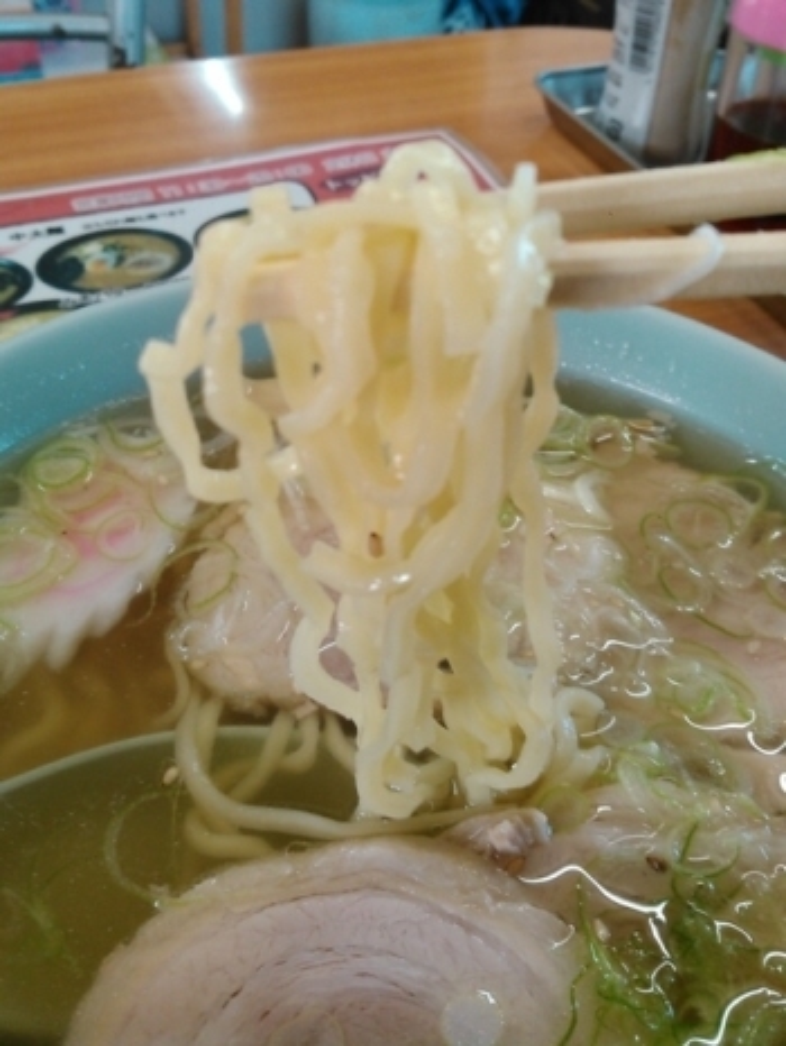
[request] How far away from the viewer does the pork slice in broth seen at (248,618) sit (cm)?
[reply] Approximately 31.7 cm.
[request] Which one's nearer, the spot at pixel (257,730) or the spot at pixel (481,279)?
[reply] The spot at pixel (481,279).
[request] farther from camera: the spot at pixel (587,405) than the spot at pixel (376,450)?
[reply] Yes.
[request] Measure how far the spot at pixel (587,405) and the pork slice in broth seen at (248,618) are from each other. Use cm.
[reply] Approximately 9.6 cm.
[request] distance from the spot at pixel (376,450) to the spot at pixel (257,730) (cm)?
[reply] Approximately 8.3 cm.
